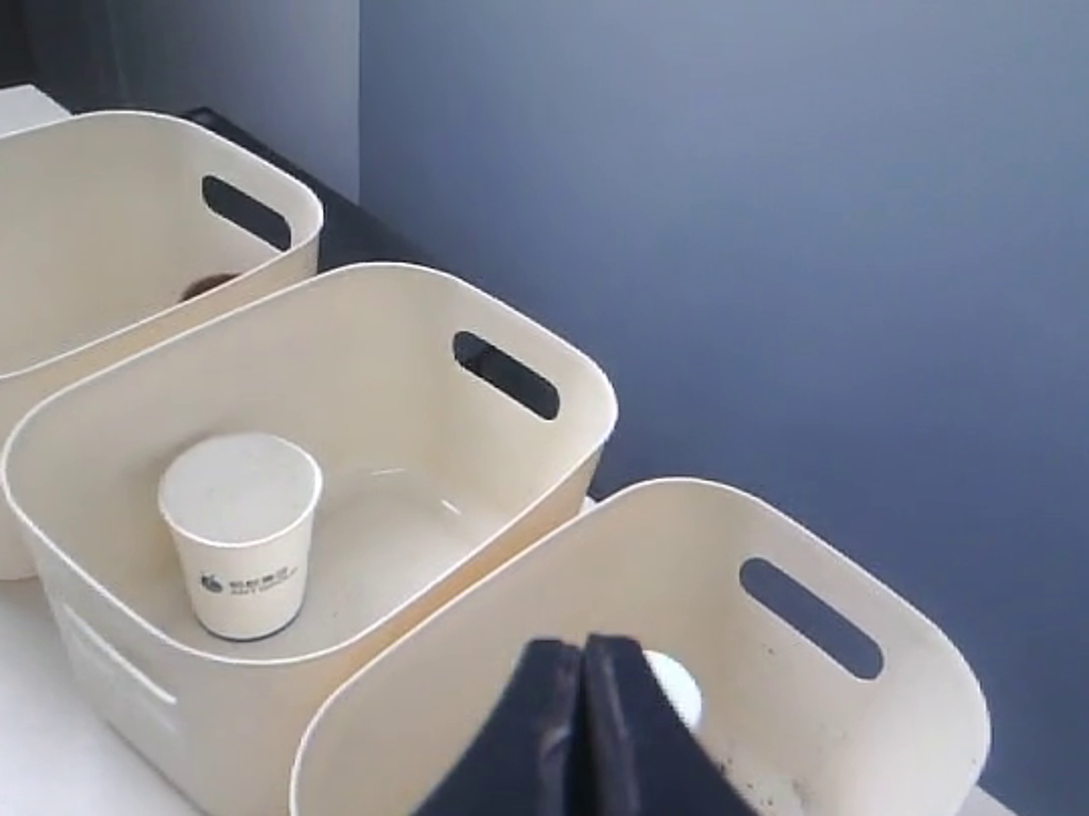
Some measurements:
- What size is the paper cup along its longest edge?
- 0.103 metres
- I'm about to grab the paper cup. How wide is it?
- 0.062 metres
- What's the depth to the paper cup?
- 0.476 metres
